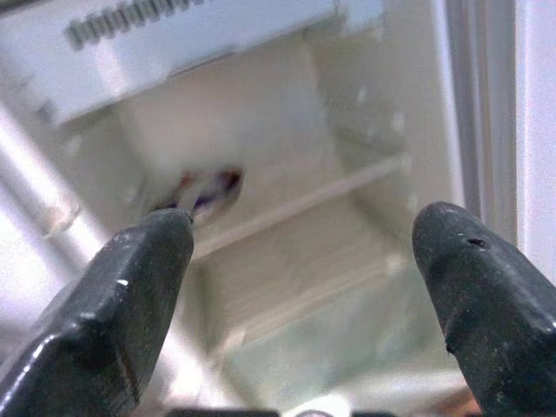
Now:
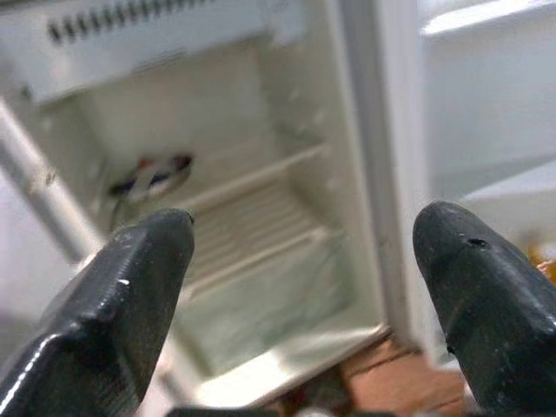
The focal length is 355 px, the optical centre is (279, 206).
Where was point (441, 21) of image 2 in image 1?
out of view
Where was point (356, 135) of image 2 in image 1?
[466, 152]
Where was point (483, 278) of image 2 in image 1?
on the gripper
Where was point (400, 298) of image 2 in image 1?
hidden
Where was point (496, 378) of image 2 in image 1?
on the gripper
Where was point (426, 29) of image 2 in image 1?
out of view
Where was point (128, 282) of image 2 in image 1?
on the gripper
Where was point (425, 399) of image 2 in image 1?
out of view
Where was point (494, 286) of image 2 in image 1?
on the gripper
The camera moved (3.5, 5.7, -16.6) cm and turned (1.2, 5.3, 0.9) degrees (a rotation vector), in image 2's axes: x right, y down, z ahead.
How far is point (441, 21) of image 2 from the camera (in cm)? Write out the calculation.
Match in image 1: out of view, so can't triangulate
Estimated depth ≈ 36.0 cm
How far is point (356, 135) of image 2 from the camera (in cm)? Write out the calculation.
Match in image 1: (466, 152)
Lens distortion: small
Without the rotation = (466, 152) rotated by (-1.2, -5.3, -0.9) degrees = (425, 159)
Parallax in x = 425 - 356 = 69 px
Pixels from centre = 425 - 279 = 146 px
Depth = (focal length · move right - pixels from centre · move ahead) / parallax = (355 · 3.5 - 146 · (-16.6)) / 69 = (1242.5 - (-2423.6)) / 69 = 3666.1 / 69 = 53.1 cm
